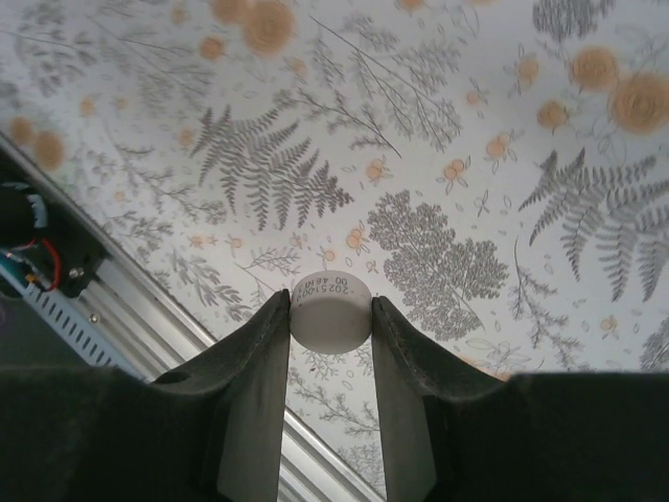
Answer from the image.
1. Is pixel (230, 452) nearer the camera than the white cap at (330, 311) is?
Yes
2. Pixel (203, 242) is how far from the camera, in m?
From the viewpoint of this photo, pixel (203, 242) is 0.388 m away.
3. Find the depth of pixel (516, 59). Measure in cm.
Pixel (516, 59) is at a depth of 30.0 cm.
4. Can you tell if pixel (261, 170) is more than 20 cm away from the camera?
Yes
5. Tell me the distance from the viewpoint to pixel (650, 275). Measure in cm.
The z-distance from the camera to pixel (650, 275) is 29.5 cm.
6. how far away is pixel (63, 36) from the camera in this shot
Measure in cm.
Pixel (63, 36) lies at roughly 40.1 cm from the camera.
